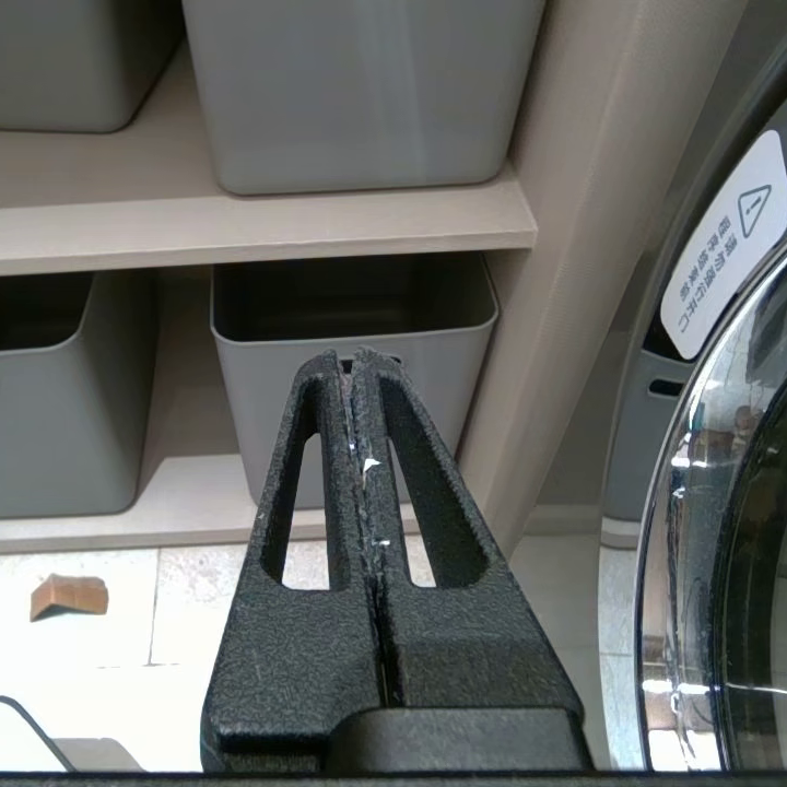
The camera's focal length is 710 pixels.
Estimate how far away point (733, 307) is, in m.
0.269
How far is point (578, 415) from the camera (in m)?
0.604
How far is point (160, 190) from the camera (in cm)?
57.3
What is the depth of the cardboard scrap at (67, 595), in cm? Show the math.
True size ≈ 8.8 cm
Edges: (31, 599), (107, 591)
Size in pixels = sqrt((107 - 31)^2 + (599 - 591)^2) = 76 px
Depth = focal length * true size / size in pixels = 710 * 8.8 / 76 = 82.2 cm
